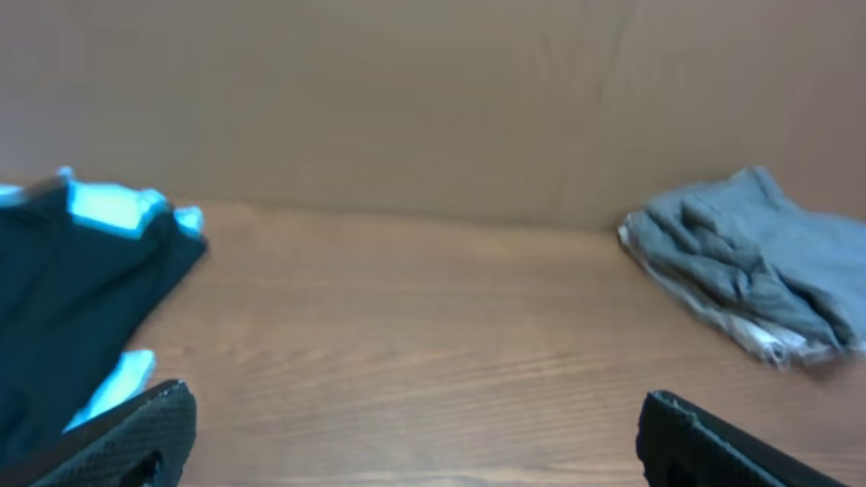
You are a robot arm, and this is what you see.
Tell me the distance from the camera to the black fabric @ (64, 283).
Answer: ~39 cm
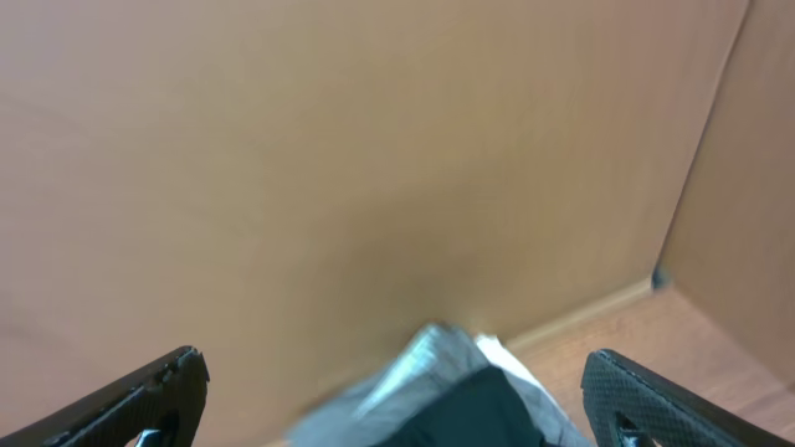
Tell me the distance from the camera to the black fabric @ (476, 417).
Answer: ~42 cm
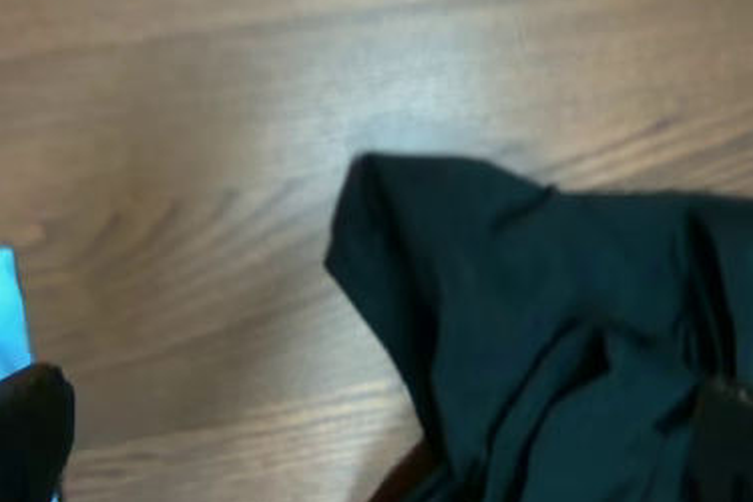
Tell me the distance from the camera to the black cloth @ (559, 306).
Answer: ~37 cm
